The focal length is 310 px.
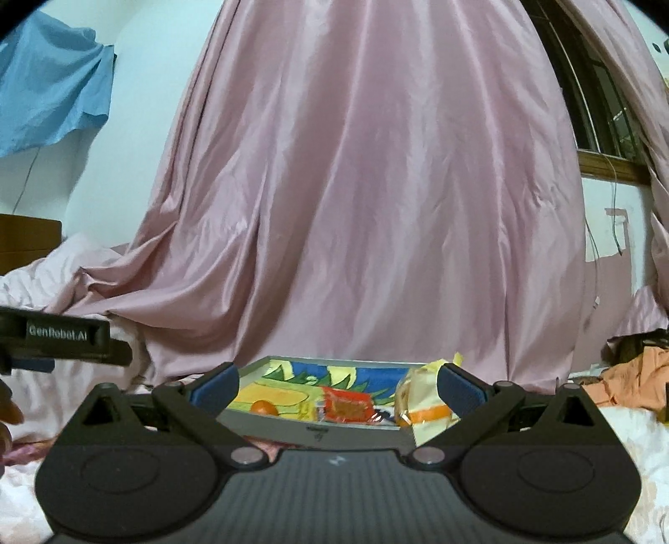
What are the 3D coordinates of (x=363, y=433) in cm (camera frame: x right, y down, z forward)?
(2.6, 14.7, 29.3)

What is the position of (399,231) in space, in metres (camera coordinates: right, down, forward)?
(0.123, -0.117, 0.609)

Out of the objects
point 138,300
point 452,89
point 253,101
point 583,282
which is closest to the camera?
point 138,300

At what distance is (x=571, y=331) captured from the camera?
1.832 ft

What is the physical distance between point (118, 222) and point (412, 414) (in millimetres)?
1184

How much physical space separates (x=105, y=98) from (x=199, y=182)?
1.069 metres

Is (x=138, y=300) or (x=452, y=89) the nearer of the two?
(x=138, y=300)

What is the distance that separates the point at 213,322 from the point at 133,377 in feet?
0.696

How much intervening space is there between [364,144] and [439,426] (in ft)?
2.002

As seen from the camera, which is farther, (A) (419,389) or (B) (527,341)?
(B) (527,341)

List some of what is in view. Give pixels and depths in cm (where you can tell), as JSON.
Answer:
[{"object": "blue cloth", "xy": [46, 92]}, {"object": "red packet", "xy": [349, 408], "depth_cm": 39.1}, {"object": "yellow-wrapped snack", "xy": [426, 398], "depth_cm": 27.9}, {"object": "box", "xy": [317, 431], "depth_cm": 30.6}]

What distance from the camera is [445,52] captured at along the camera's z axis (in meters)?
0.577

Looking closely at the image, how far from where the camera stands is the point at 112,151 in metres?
0.968

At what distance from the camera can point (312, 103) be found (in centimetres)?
61.4

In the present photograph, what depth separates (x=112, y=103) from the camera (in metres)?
0.977

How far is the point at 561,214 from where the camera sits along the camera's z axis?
0.524 metres

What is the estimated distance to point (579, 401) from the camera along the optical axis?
2.55 inches

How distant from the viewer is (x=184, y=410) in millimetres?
70
